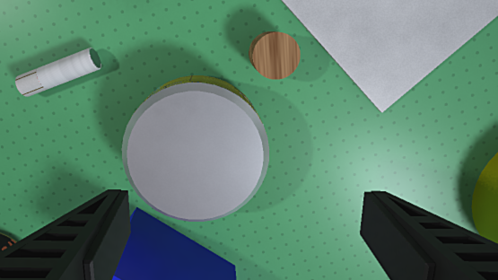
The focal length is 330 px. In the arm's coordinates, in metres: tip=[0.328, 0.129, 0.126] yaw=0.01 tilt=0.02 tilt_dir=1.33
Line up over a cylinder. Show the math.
Cylinder: at (274, 55)
Spot straight below the gripper: (230, 125)
Error right in the picture ≈ 0.025 m
Error up in the picture ≈ 0.038 m
Picture right, in the arm's axes = (cos(yaw), sin(yaw)) = (cos(0.01), sin(0.01)) = (1.000, 0.010)
Picture up, in the arm's axes = (-sin(yaw), cos(yaw)) = (-0.010, 1.000)
Move = error right × picture right + error up × picture up = 0.025 × (1.000, 0.010) + 0.038 × (-0.010, 1.000) = (0.025, 0.038) m
New position = tip + move = (0.328, 0.129) + (0.025, 0.038) = (0.353, 0.167) m
Length of the move = √(0.025² + 0.038²) = 0.045 m
Lined up already (within 0.02 m)? 0.045 ≥ 0.02, so no
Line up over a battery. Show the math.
Battery: at (58, 72)
Spot straight below the gripper: (230, 125)
Error right in the picture ≈ -0.103 m
Error up in the picture ≈ 0.027 m
Picture right, in the arm's axes = (cos(yaw), sin(yaw)) = (cos(0.01), sin(0.01)) = (1.000, 0.010)
Picture up, in the arm's axes = (-sin(yaw), cos(yaw)) = (-0.010, 1.000)
Move = error right × picture right + error up × picture up = -0.103 × (1.000, 0.010) + 0.027 × (-0.010, 1.000) = (-0.103, 0.026) m
New position = tip + move = (0.328, 0.129) + (-0.103, 0.026) = (0.225, 0.155) m
Length of the move = √((-0.103)² + 0.026²) = 0.106 m
Lined up already (within 0.02 m)? 0.106 ≥ 0.02, so no
